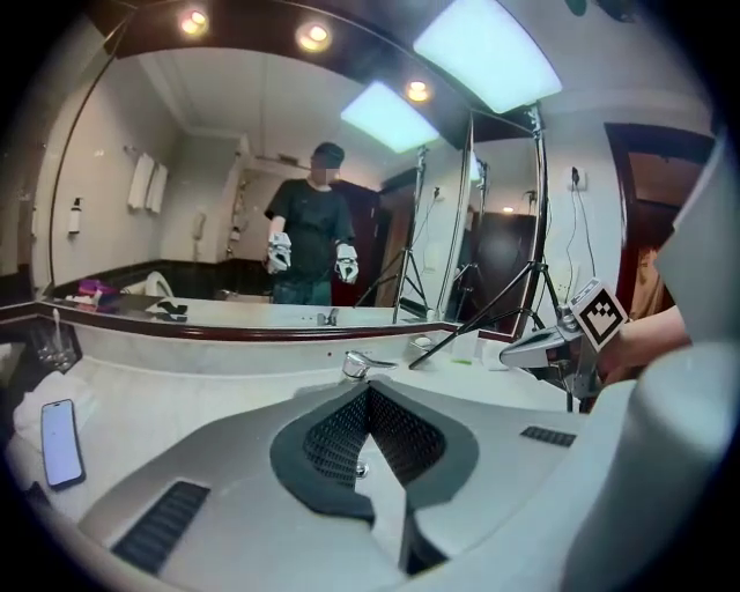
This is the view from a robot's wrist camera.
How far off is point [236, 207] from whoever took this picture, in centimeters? 153.3 centimeters
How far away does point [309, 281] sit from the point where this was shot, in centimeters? 106.2 centimeters
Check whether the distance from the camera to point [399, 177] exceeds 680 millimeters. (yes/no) yes
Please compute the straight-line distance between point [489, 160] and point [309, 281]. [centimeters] 134.1 centimeters
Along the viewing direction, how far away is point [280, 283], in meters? 0.979 meters
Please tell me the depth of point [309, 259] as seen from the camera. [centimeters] 101.1 centimeters
